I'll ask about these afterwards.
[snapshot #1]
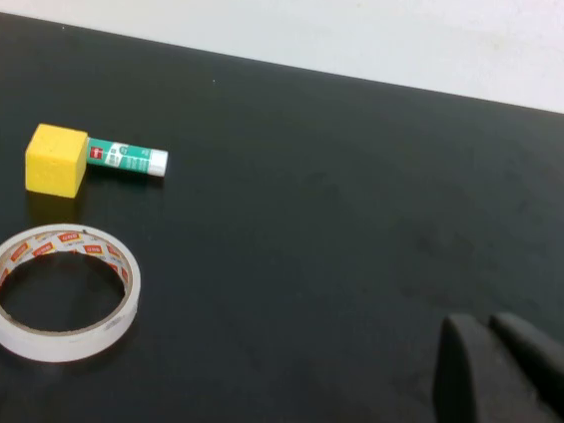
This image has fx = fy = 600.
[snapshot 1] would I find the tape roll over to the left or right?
left
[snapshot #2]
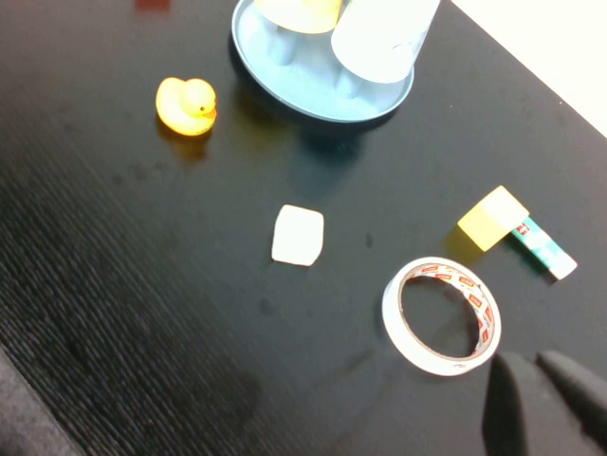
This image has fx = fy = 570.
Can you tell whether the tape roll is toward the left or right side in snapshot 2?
right
